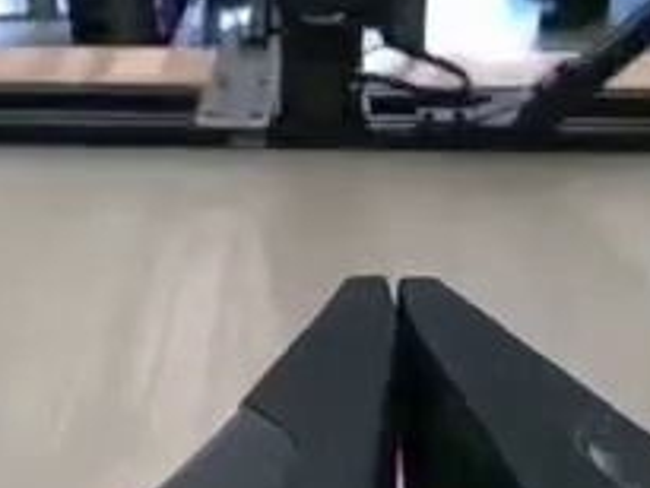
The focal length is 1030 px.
* **depth at the spot at pixel column 366, row 213 (mm):** 627
* **distance the spot at pixel column 518, row 362 to the spot at pixel column 366, row 213 (mm):** 543
* **front-most of the spot at pixel column 236, row 144, the spot at pixel column 4, row 321:** spot at pixel column 4, row 321
